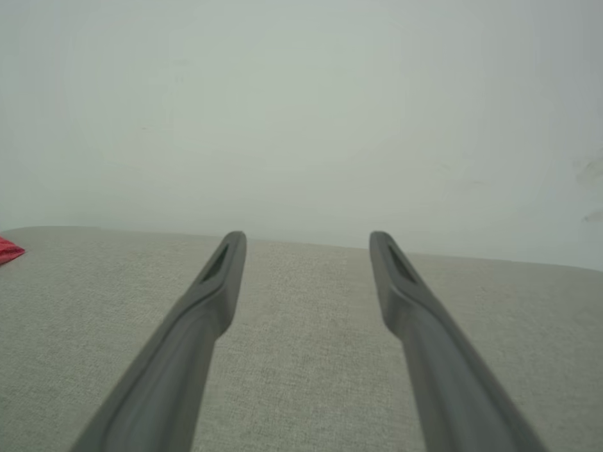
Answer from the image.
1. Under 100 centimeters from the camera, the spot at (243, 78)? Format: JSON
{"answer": true}
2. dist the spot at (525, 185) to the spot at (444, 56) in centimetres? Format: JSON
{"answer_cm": 26.2}
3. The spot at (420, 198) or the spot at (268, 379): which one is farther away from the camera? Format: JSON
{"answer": "spot at (420, 198)"}
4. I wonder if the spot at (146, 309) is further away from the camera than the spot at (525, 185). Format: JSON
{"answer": false}
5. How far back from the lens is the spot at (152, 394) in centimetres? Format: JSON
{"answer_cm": 6.1}
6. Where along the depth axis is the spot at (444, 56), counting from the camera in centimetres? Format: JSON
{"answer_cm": 48.2}
